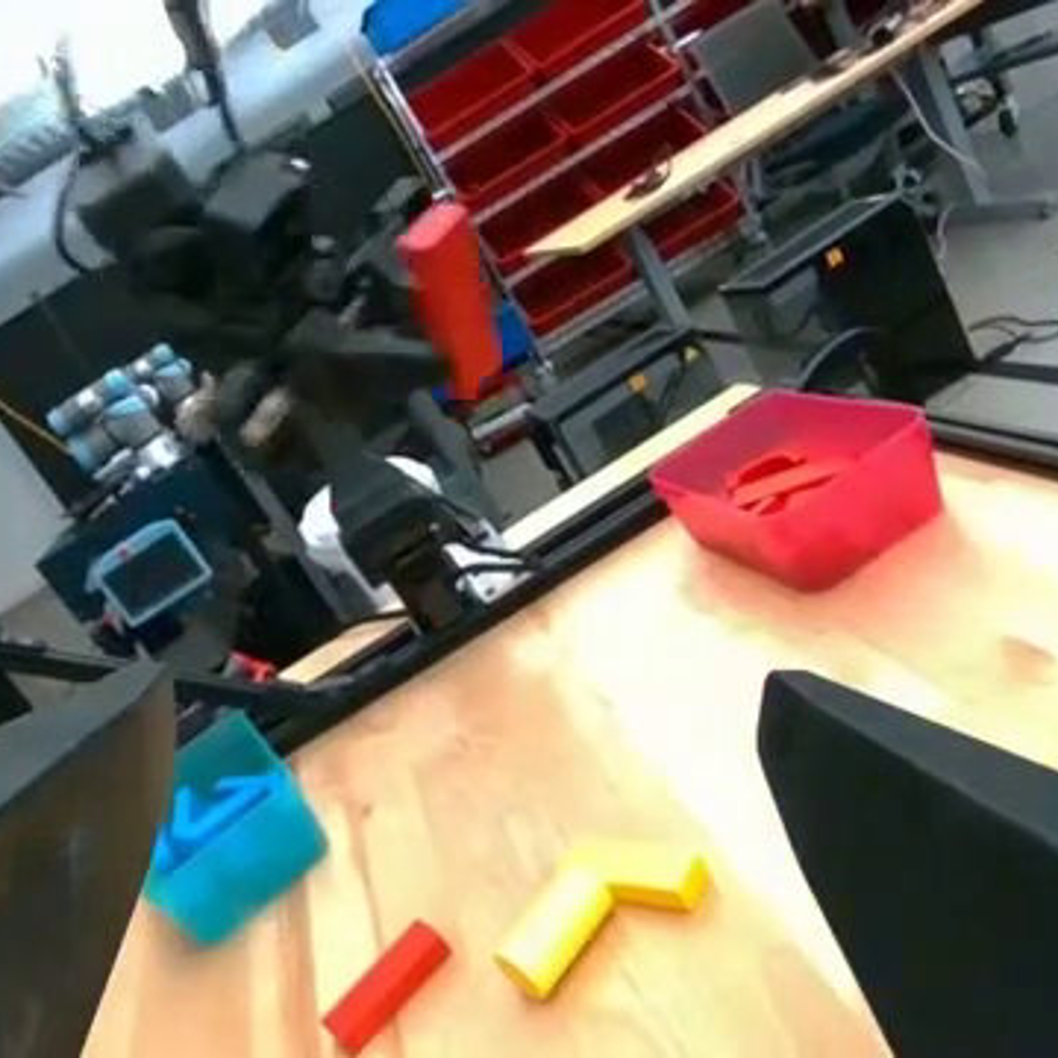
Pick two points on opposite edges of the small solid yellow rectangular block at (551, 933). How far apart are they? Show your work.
Real size ≈ 6.5 cm
Edge pixels: (514, 984), (593, 878)
Size in pixels = √((593 - 514)² + (984 - 878)²) = 132 px
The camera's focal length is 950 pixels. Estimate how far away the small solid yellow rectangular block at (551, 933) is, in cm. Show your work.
Distance = focal length · real size / size in pixels = 950 · 6.5 / 132 = 46.8 cm
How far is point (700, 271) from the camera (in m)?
4.655
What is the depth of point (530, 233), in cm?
445.3
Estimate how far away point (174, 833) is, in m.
0.748
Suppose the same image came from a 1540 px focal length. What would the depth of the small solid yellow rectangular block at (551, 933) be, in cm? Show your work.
Distance = focal length · real size / size in pixels = 1540 · 6.5 / 132 = 75.8 cm
